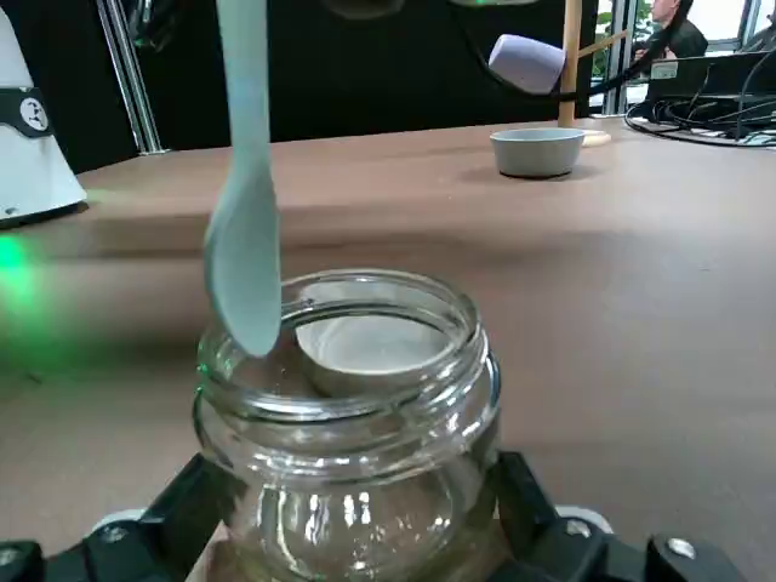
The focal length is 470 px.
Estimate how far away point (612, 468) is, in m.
0.161
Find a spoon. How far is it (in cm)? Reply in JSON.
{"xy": [240, 239], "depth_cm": 12.1}
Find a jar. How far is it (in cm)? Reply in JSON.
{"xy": [352, 437], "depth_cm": 10.7}
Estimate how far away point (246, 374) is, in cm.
14.0
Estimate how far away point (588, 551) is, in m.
0.089
